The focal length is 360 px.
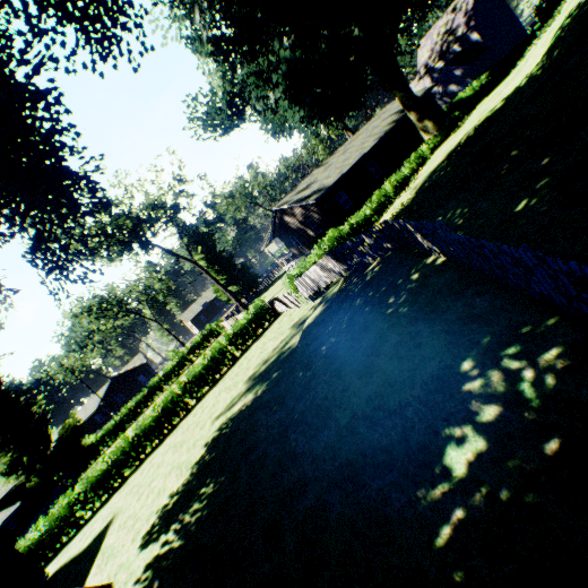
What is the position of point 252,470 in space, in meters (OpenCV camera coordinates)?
(-1.19, 5.13, 10.64)

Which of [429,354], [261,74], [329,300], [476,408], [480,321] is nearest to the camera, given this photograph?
[476,408]

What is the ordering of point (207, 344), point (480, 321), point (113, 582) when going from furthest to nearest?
point (207, 344), point (113, 582), point (480, 321)

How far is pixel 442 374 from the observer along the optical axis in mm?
6704

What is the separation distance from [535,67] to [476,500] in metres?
14.8

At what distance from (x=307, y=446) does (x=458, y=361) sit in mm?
4569

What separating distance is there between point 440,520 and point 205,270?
37.2 metres

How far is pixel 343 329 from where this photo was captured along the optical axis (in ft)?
40.7

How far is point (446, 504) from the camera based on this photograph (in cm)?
517

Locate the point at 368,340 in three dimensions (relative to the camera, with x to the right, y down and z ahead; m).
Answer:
(2.08, 1.31, 10.10)

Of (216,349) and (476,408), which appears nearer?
(476,408)

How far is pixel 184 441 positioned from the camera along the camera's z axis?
19.3m

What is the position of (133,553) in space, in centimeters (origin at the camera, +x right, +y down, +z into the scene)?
(-540, 878, 1258)

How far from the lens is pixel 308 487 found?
7969 mm

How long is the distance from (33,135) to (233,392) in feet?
46.9

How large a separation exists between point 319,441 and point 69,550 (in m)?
19.3

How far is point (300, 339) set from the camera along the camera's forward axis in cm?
1644

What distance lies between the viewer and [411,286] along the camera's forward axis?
9.87m

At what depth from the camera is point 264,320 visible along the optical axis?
2772 cm

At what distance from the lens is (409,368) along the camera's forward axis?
302 inches

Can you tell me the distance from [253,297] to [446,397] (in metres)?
48.9

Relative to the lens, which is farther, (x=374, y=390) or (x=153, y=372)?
(x=153, y=372)
